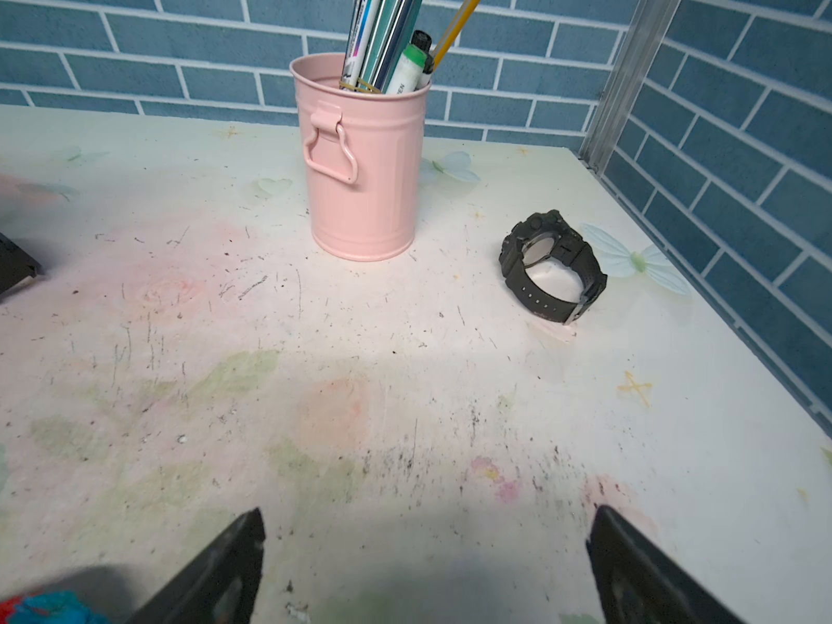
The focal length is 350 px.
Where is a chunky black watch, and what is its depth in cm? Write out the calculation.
Position in the image: (545, 228)
Edge pixels: (513, 228), (587, 308)
Size in the image = sqrt((587 - 513)^2 + (308 - 228)^2) = 109 px
Actual size: about 8.0 cm
Depth = focal length * actual size / size in the image = 350 * 8.0 / 109 = 25.7 cm
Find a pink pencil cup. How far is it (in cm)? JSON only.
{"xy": [361, 131], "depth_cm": 22.9}
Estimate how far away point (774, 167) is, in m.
0.33
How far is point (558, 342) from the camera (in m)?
0.26
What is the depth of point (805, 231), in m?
0.31
